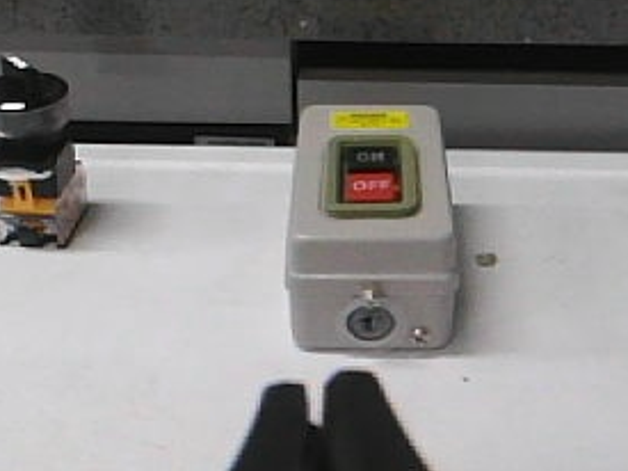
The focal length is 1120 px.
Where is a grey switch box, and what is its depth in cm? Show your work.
Location: (368, 225)
Edges: (288, 228), (457, 228)
Apparent size = 457 - 288 = 169 px
Actual size ~ 5.7 cm
Distance = focal length * actual size / apparent size = 1120 * 5.7 / 169 = 37.8 cm
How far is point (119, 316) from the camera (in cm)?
41.7
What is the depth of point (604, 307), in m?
0.42
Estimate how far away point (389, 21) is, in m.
0.49
